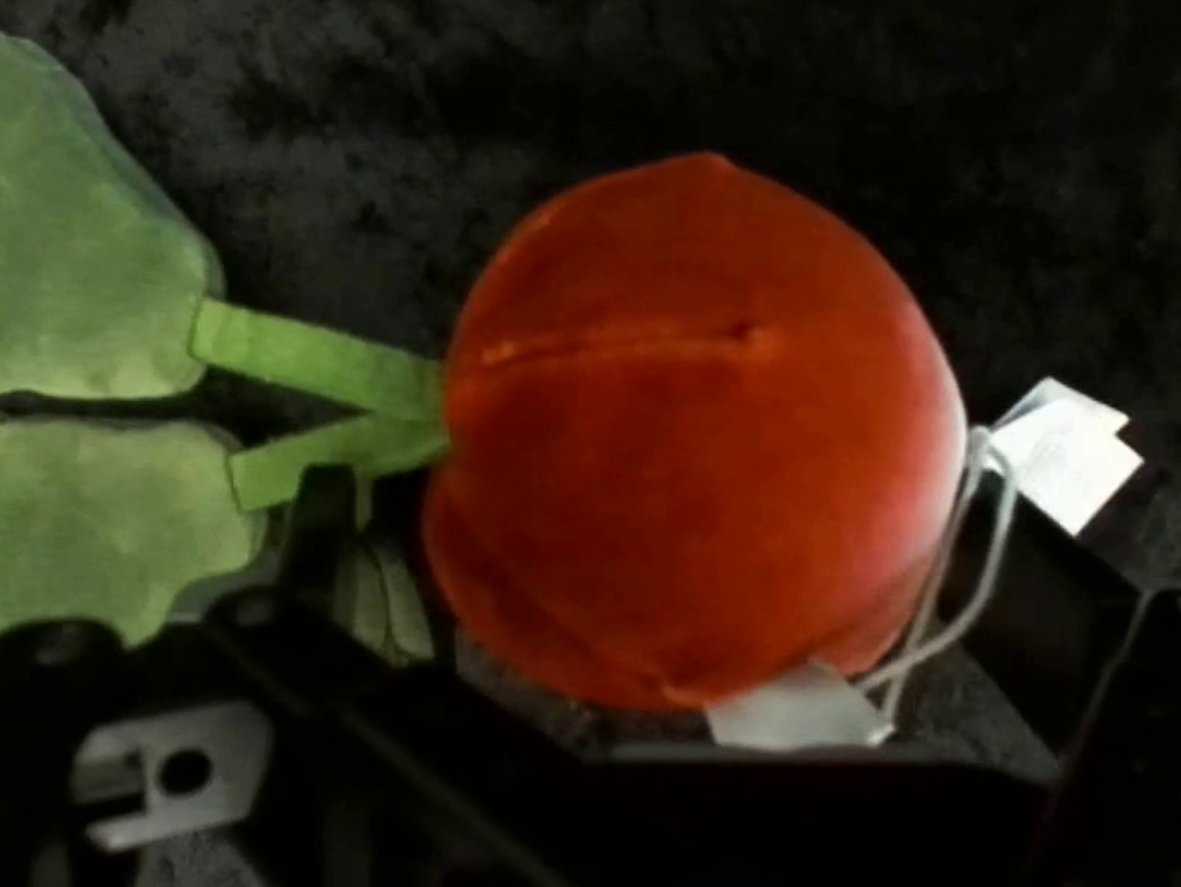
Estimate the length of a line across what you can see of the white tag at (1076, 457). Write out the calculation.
Physical size ≈ 2.4 cm
Edge pixels: (1016, 403), (1116, 493)
Size in pixels = √((1116 − 1016)² + (493 − 403)²) = 135 px
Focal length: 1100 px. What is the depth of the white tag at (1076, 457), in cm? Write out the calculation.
Distance from the camera = focal length × physical size ÷ size in pixels = 1100 × 2.4 ÷ 135 = 19.6 cm
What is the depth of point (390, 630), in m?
0.183
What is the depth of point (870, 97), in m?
0.187
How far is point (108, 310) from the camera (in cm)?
19.3
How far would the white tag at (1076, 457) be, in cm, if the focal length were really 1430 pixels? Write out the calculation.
Distance from the camera = focal length × physical size ÷ size in pixels = 1430 × 2.4 ÷ 135 = 25.4 cm
